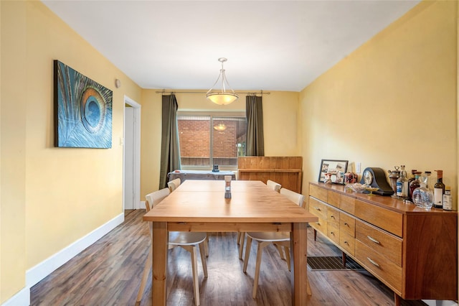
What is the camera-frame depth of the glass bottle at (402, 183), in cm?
203.3
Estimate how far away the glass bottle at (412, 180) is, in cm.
193.8
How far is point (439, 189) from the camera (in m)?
1.666
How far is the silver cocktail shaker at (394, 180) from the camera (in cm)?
215.0
